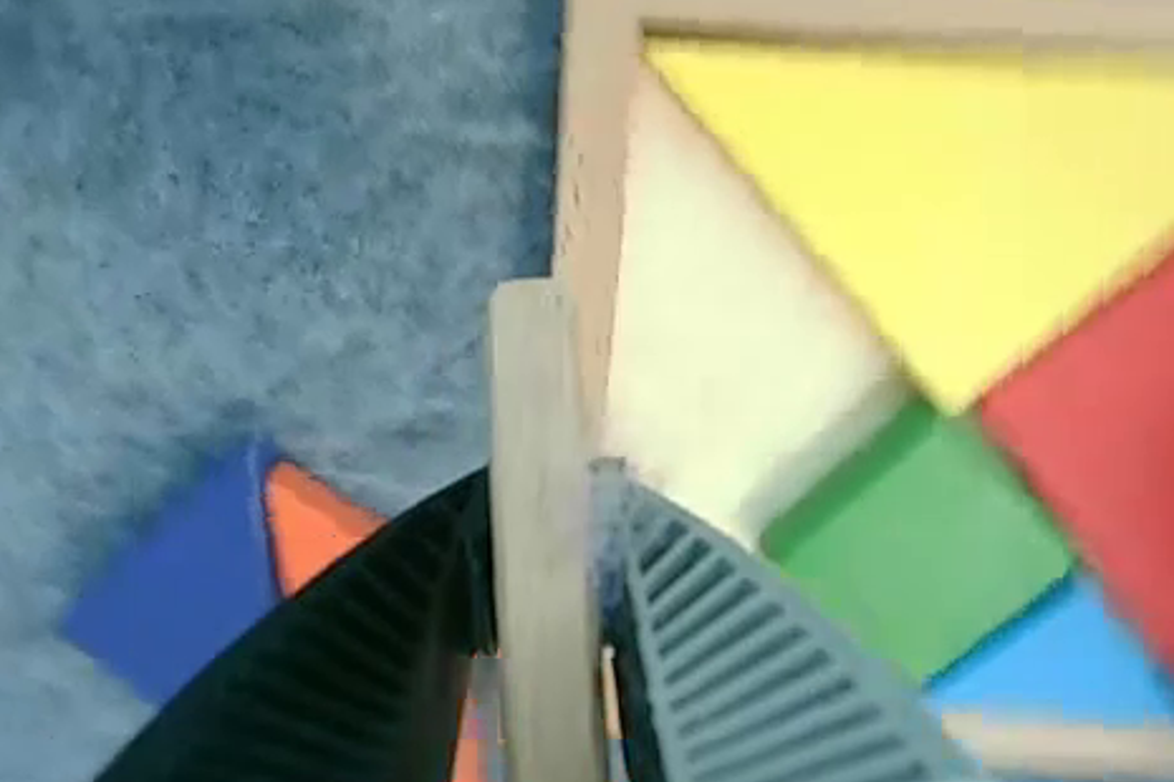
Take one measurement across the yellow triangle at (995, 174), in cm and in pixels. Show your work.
True size ≈ 4.6 cm
Edge pixels: (989, 386), (1000, 50)
Size in pixels = √((1000 - 989)² + (386 - 50)²) = 336 px
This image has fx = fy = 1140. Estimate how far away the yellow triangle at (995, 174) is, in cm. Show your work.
Depth = focal length · true size / size in pixels = 1140 · 4.6 / 336 = 15.6 cm
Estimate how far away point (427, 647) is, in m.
0.103
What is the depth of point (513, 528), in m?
0.113
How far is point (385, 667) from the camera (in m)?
0.099
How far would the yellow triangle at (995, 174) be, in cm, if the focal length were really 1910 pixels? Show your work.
Depth = focal length · true size / size in pixels = 1910 · 4.6 / 336 = 26.1 cm
